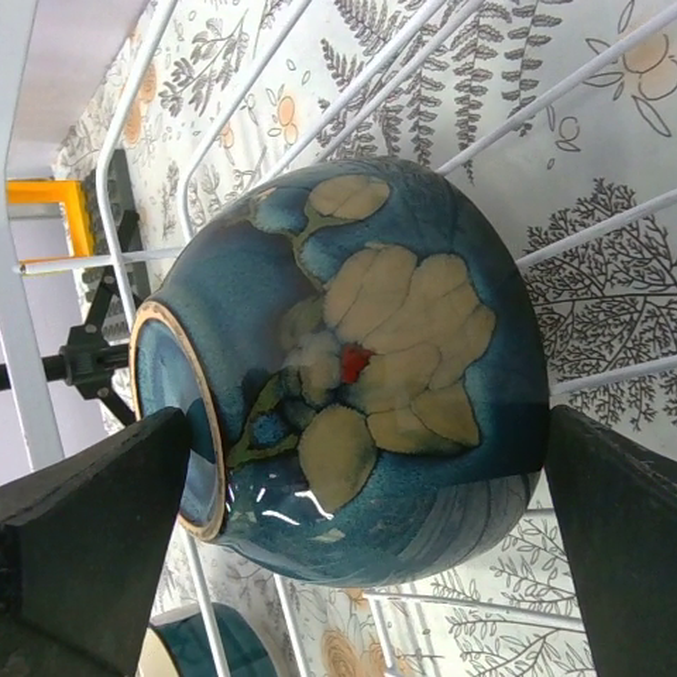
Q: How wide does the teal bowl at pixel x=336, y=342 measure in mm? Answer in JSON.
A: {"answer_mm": 83}
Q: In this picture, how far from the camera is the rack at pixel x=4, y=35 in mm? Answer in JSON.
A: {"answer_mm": 139}
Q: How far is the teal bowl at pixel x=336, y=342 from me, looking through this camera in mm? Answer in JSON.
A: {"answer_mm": 127}
